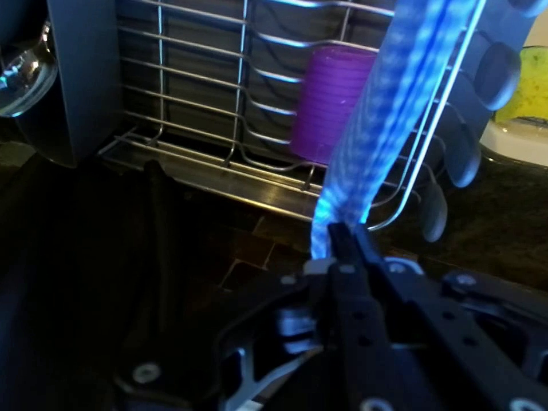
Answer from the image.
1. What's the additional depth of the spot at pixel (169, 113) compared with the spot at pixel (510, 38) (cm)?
11.8 cm
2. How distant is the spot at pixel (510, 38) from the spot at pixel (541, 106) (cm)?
13.3 cm
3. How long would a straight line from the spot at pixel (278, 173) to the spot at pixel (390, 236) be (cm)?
17.2 cm
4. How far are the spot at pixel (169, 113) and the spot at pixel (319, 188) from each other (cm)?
18.5 cm
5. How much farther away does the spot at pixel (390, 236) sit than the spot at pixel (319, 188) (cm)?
8.3 cm
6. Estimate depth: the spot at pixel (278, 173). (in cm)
44.5 cm
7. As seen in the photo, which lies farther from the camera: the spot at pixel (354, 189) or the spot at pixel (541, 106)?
the spot at pixel (541, 106)
